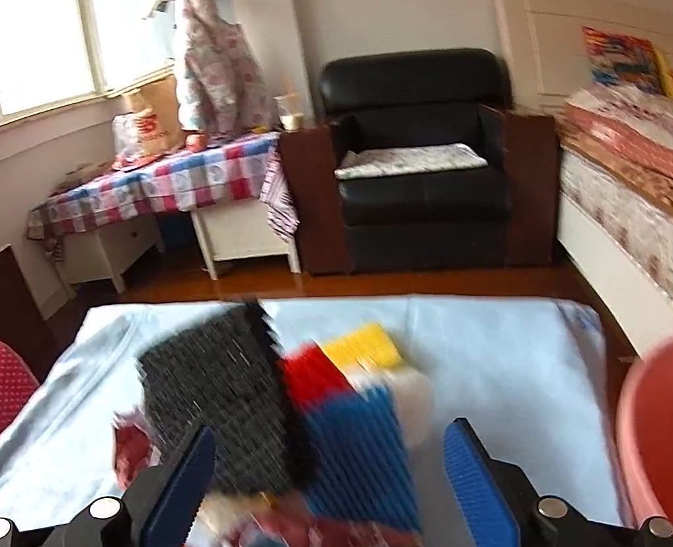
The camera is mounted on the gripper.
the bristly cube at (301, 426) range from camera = 0.5 ft
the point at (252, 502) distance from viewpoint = 0.6 ft
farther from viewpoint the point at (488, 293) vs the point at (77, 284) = the point at (77, 284)
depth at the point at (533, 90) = 5.1 ft
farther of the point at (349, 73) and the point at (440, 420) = the point at (349, 73)
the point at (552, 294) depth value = 3.9 ft
